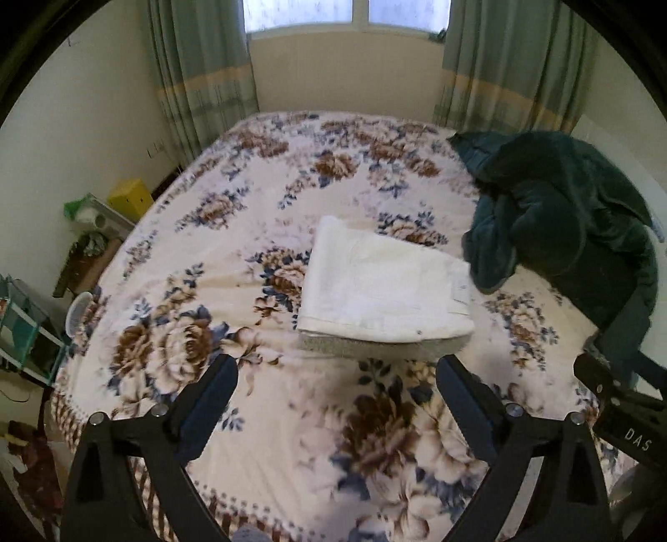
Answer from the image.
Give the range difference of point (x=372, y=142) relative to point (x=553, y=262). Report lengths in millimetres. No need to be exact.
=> About 419 mm.
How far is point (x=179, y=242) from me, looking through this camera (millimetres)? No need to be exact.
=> About 598 mm.
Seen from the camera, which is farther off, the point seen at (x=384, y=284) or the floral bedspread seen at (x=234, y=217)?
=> The floral bedspread.
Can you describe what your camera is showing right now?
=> I see a bed with a floral cover, with a folded white cloth in the middle and a dark green fleece item bunched up on the right. Behind the bed is a window with greenish curtains, and various items sit along the left side of the room. My two black gripper fingers are visible at the bottom of the view.
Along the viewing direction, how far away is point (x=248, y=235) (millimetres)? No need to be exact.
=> About 599 mm.
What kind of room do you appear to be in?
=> It looks like a bedroom.
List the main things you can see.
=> Bed, floral bedspread, folded white cloth, dark green fleece item, curtains, window, yellow box
